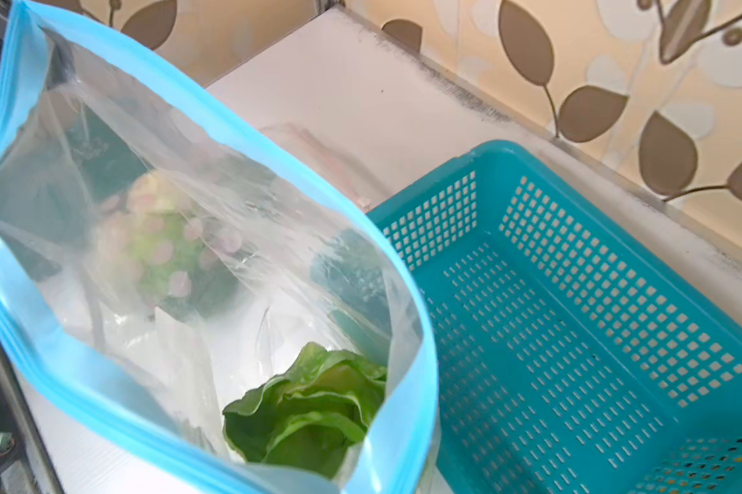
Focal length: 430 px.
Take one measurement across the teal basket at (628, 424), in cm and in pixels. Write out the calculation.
Actual size ~ 25.9 cm
Edge pixels: (446, 478), (661, 261)
Size in pixels = sqrt((661 - 446)**2 + (478 - 261)**2) = 305 px
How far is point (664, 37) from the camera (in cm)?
45.2
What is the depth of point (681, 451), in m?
0.388
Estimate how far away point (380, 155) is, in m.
0.625
